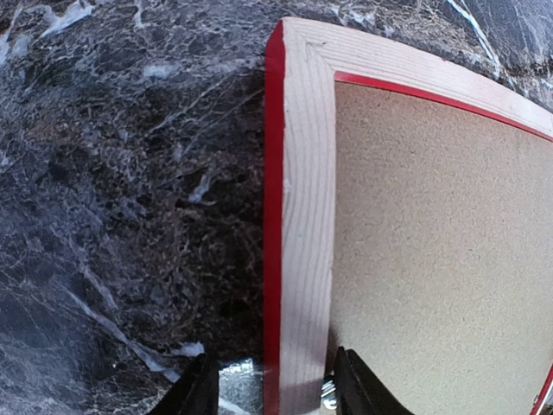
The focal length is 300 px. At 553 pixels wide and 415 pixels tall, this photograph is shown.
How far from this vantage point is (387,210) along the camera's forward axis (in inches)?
3.94

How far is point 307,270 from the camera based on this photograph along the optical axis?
7.8 centimetres

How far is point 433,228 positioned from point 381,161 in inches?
1.42

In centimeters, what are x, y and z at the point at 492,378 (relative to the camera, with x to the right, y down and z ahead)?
(15.0, 11.3, 13.6)

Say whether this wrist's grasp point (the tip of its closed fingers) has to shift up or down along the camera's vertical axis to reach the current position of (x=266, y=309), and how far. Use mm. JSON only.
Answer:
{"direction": "up", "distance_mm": 21}

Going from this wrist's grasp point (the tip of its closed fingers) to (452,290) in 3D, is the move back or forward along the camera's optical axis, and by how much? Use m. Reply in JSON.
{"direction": "forward", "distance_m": 0.019}

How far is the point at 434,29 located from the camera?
0.108 metres

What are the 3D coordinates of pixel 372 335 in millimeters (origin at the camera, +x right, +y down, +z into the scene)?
(39, 48, 101)

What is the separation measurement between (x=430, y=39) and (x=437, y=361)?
0.501 ft

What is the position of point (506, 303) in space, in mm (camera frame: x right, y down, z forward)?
(138, 55, 128)

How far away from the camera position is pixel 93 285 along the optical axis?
3.24 inches

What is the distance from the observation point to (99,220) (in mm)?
81

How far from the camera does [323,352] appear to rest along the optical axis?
82 millimetres

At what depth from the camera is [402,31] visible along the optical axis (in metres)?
0.103

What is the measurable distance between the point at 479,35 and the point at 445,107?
76 millimetres

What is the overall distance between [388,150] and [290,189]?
1.78 inches

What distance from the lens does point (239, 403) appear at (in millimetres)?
100

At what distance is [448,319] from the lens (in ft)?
0.370

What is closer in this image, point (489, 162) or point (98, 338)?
point (98, 338)

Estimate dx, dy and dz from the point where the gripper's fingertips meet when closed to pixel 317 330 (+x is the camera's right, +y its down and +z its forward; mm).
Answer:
(12, -19, -12)

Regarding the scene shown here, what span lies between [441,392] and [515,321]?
71 millimetres

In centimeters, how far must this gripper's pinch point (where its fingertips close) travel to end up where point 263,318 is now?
1.8

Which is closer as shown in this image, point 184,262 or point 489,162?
point 184,262

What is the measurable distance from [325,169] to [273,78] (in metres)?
0.032
